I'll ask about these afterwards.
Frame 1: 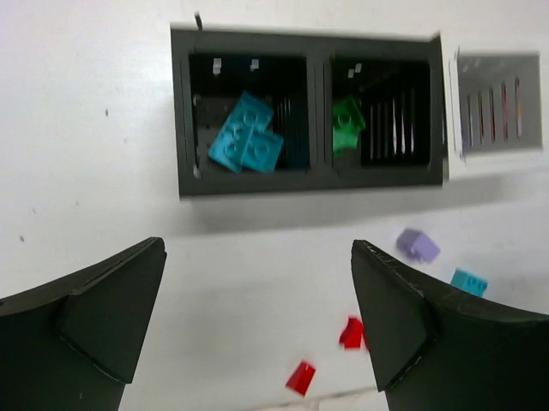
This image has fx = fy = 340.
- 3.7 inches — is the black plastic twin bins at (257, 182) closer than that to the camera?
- no
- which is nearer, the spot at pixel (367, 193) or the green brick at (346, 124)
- the green brick at (346, 124)
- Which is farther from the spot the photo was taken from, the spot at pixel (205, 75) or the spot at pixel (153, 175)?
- the spot at pixel (153, 175)
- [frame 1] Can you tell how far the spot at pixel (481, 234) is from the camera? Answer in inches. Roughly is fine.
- 16 inches
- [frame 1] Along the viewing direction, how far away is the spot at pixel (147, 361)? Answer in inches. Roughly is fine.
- 13 inches
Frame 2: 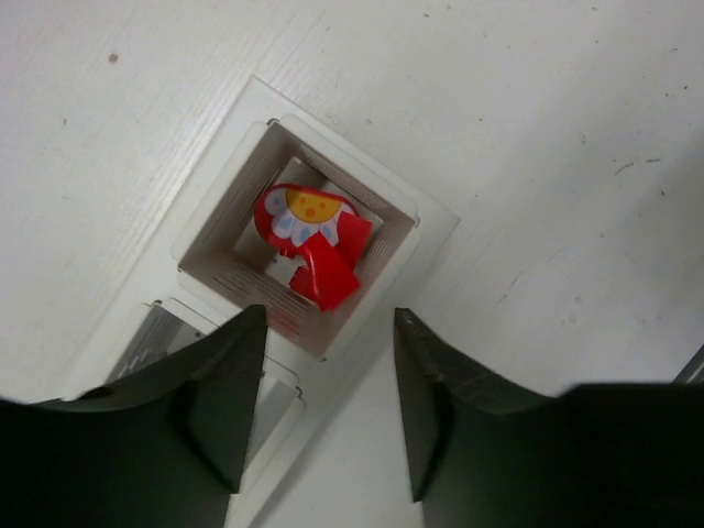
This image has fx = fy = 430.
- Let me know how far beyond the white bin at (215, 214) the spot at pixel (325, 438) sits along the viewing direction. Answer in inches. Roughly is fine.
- 6 inches
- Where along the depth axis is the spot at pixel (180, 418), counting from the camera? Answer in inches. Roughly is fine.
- 3 inches
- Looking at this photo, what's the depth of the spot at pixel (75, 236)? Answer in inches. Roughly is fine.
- 12 inches
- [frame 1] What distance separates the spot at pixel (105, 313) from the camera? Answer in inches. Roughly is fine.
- 4 inches
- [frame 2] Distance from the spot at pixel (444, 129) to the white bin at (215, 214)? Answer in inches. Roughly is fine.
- 8 inches
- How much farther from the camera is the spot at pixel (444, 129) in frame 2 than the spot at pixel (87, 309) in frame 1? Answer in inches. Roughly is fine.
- 9 inches
